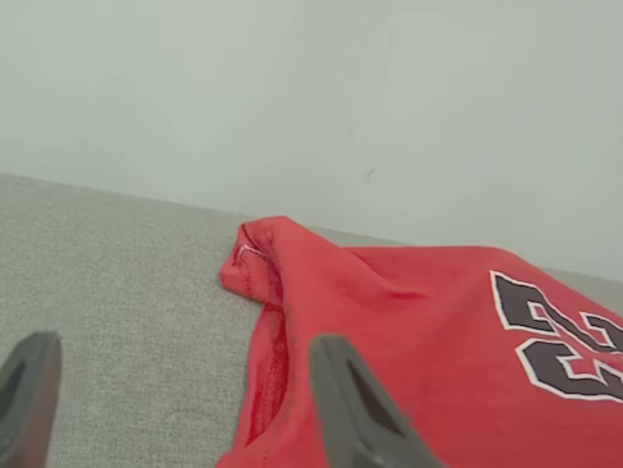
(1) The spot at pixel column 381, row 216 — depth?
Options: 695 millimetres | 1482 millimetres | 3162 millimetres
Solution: 695 millimetres
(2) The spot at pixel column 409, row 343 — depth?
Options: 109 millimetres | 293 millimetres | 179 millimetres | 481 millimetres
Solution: 293 millimetres
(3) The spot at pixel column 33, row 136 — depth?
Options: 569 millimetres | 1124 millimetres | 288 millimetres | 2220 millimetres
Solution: 569 millimetres
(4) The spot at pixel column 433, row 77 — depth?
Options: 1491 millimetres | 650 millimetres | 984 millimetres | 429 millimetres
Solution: 650 millimetres
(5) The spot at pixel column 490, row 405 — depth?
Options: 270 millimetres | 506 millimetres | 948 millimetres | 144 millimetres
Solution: 270 millimetres
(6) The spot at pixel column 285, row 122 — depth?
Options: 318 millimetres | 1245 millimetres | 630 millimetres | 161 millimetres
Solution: 630 millimetres
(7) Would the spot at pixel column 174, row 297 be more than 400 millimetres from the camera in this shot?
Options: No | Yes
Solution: No
